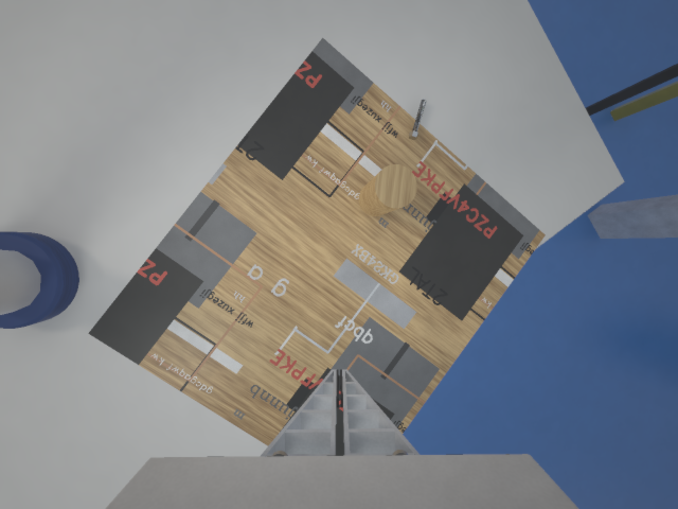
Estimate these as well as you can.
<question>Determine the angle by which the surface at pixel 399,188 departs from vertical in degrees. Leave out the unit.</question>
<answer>90</answer>
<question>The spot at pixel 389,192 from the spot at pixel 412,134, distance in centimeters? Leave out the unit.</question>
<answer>11</answer>
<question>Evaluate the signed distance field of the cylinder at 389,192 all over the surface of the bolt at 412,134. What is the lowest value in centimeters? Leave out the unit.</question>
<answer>6</answer>
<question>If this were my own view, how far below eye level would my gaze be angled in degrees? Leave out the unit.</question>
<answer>82</answer>
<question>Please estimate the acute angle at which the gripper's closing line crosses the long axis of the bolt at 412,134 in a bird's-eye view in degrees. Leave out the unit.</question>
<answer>73</answer>
